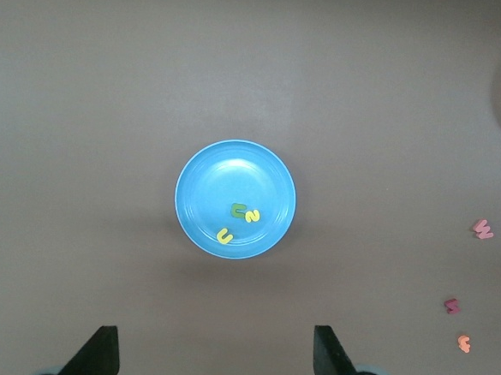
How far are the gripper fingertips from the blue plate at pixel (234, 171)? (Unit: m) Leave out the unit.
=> 0.411
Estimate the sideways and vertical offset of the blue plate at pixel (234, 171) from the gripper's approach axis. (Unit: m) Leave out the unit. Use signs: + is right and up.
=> [0.003, 0.087]
